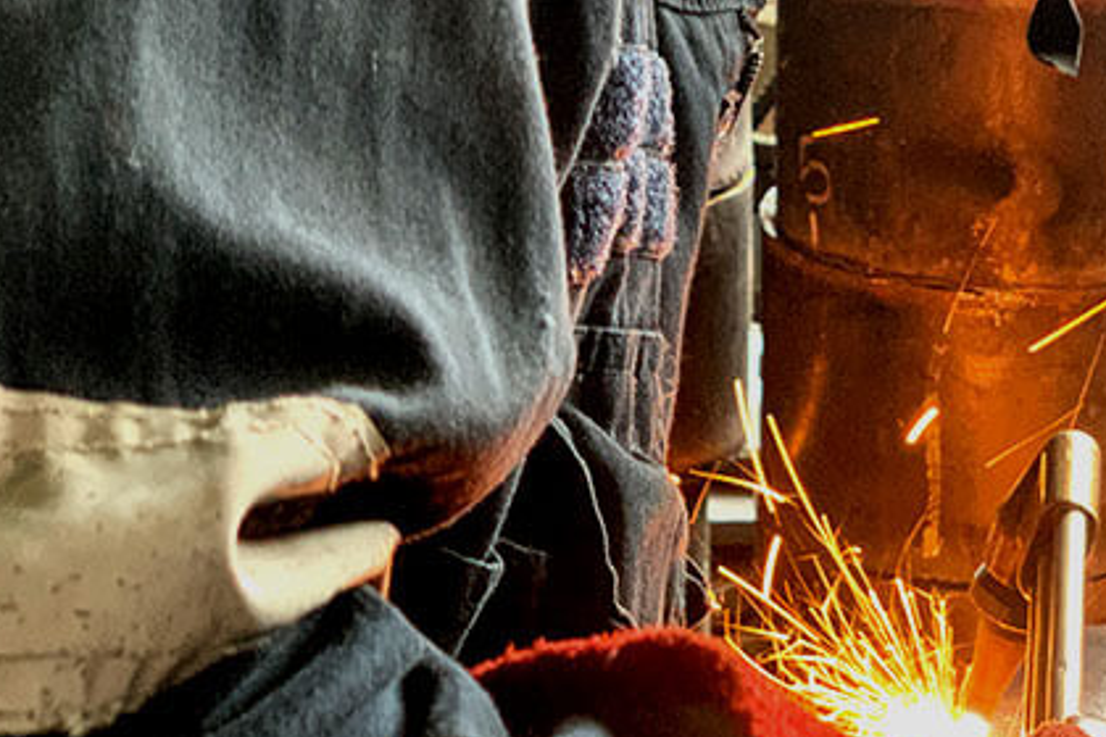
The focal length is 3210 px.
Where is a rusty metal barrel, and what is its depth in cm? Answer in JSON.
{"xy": [1030, 172], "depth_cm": 203.3}
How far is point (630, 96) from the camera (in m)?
1.19
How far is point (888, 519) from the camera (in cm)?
212.6
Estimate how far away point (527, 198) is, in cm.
105.0
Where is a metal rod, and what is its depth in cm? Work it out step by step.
Pixel: (1059, 577)
Edge pixels: (1046, 719), (1073, 430)
Size in pixels = sqrt((1073 - 1046)^2 + (719 - 430)^2) = 290 px
Physical size: about 12.5 cm
Depth = focal length * physical size / size in pixels = 3210 * 12.5 / 290 = 138.4 cm
